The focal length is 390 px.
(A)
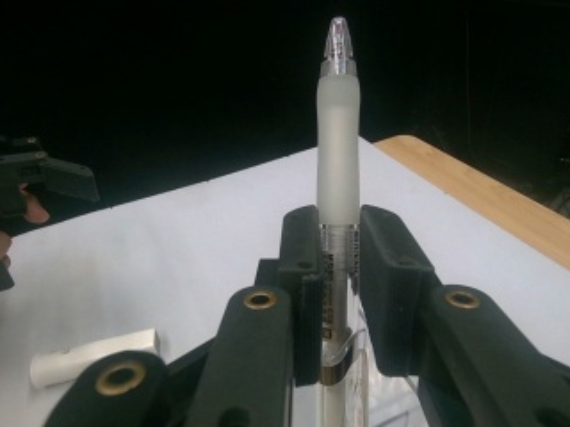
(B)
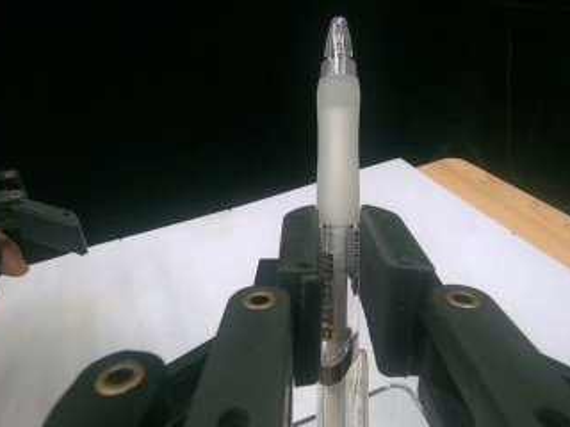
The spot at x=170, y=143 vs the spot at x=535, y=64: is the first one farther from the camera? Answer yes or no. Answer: no
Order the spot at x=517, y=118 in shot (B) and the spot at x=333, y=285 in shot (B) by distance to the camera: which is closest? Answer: the spot at x=333, y=285 in shot (B)
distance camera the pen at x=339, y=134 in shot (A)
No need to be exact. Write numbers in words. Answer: eight centimetres
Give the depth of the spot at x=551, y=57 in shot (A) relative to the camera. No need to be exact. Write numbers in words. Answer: one hundred thirty-one centimetres
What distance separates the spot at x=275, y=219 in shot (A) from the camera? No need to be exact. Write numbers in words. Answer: forty-six centimetres
